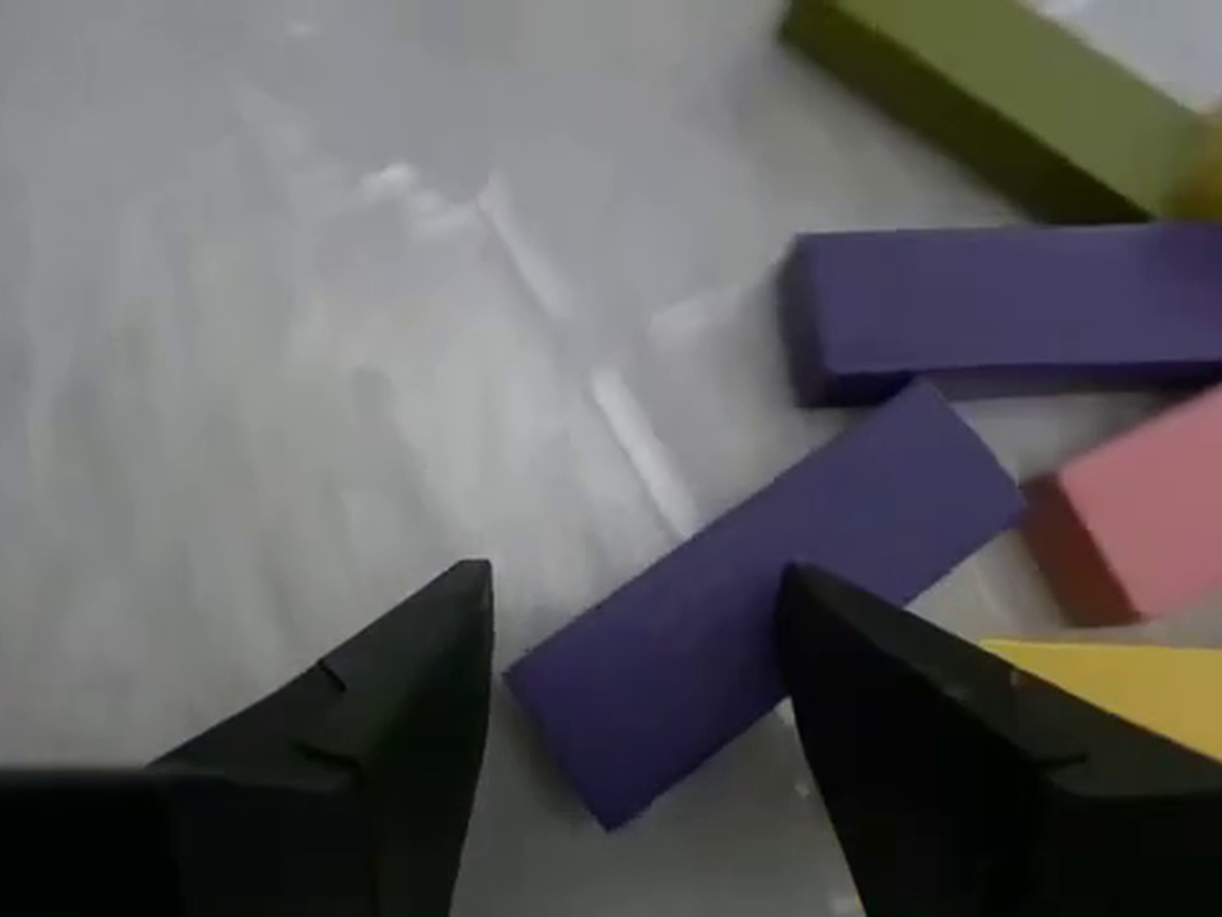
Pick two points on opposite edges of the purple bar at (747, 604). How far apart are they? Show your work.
Actual size ≈ 7.4 cm
Edge pixels: (553, 756), (971, 430)
Size in the image = √((971 − 553)² + (756 − 430)²) = 530 px
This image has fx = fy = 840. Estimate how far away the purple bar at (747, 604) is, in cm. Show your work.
Distance from the camera = focal length × actual size ÷ size in the image = 840 × 7.4 ÷ 530 = 11.7 cm
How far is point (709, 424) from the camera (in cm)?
13.4
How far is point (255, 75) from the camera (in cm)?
14.9
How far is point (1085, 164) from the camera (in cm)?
13.9
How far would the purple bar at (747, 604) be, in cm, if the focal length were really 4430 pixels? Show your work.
Distance from the camera = focal length × actual size ÷ size in the image = 4430 × 7.4 ÷ 530 = 61.9 cm
